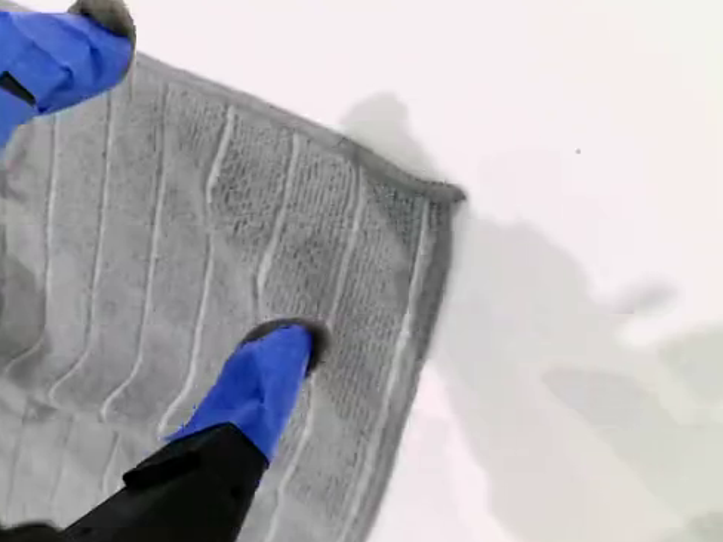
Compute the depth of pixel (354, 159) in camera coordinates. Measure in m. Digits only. 0.211
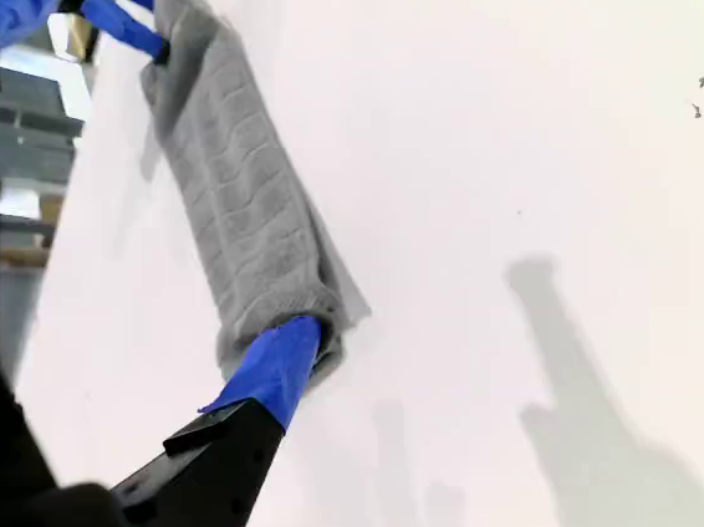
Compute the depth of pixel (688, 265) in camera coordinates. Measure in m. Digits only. 0.170
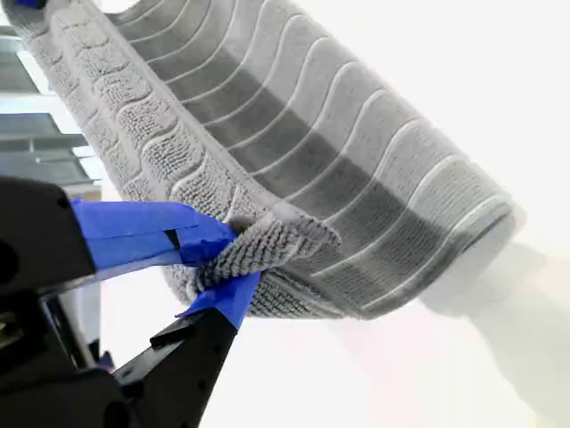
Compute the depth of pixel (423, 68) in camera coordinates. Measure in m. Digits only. 0.203
